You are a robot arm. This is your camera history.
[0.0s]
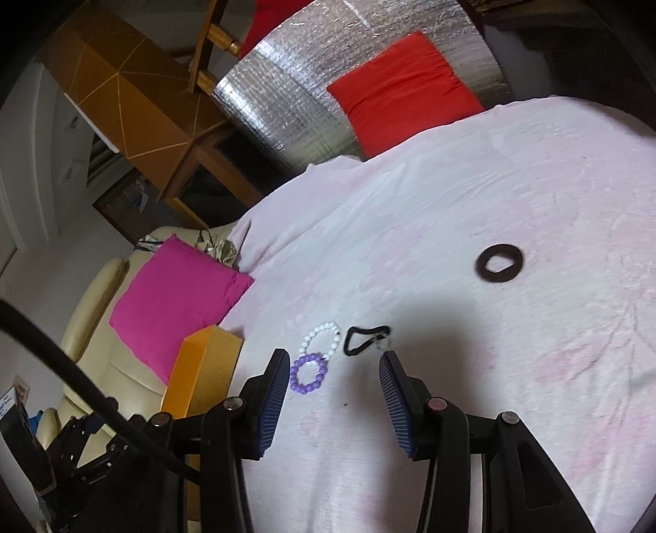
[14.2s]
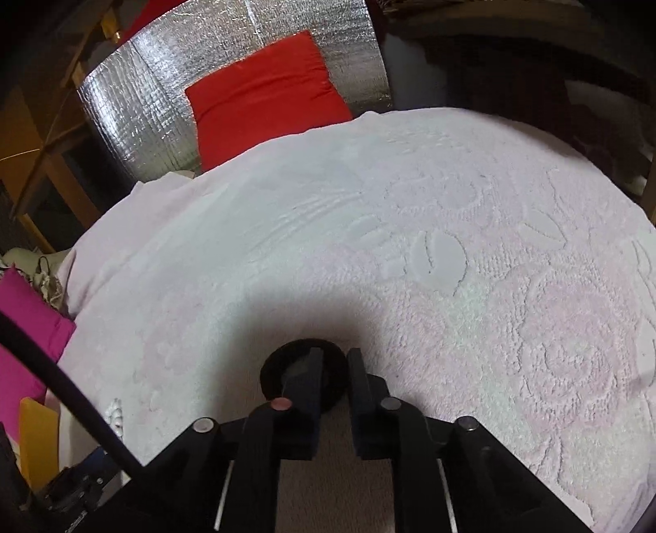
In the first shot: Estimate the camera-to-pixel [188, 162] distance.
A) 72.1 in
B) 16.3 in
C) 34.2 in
C) 34.2 in
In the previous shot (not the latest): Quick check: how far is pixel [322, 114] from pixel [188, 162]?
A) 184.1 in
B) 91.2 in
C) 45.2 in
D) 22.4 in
D) 22.4 in
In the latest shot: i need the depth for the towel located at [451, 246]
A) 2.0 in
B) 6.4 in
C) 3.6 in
B) 6.4 in
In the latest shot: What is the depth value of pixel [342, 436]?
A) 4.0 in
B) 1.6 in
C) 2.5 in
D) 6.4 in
A) 4.0 in
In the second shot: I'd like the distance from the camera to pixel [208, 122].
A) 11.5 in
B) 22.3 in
B) 22.3 in
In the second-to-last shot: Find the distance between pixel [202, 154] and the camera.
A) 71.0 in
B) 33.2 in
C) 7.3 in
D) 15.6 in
B) 33.2 in
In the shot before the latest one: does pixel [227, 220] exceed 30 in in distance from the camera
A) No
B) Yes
B) Yes
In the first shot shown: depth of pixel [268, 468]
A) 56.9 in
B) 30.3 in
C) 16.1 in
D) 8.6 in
D) 8.6 in
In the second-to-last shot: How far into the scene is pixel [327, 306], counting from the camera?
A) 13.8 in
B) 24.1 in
A) 13.8 in
